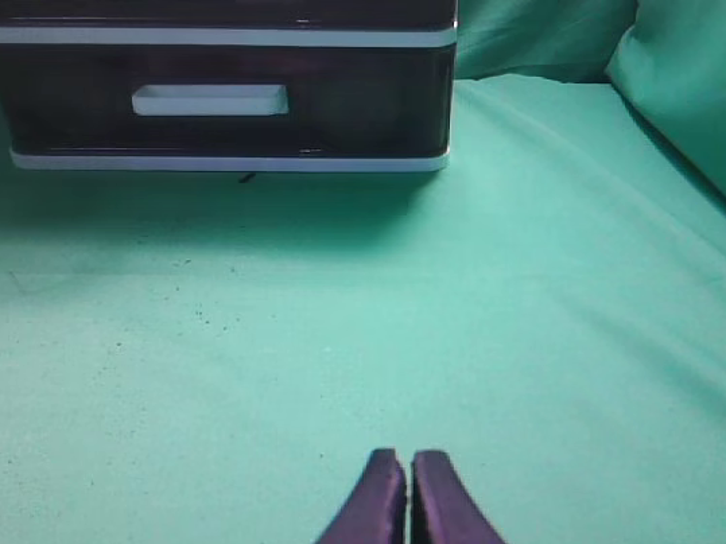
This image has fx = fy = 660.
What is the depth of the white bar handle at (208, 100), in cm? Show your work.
Actual size ≈ 9.7 cm
Endpoints: (132, 100), (287, 100)
Apparent size = 287 − 132 = 155 px
Depth = focal length × actual size / apparent size = 660 × 9.7 / 155 = 41.3 cm
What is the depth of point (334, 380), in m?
0.327
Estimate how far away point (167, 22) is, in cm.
42.3
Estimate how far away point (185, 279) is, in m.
0.389
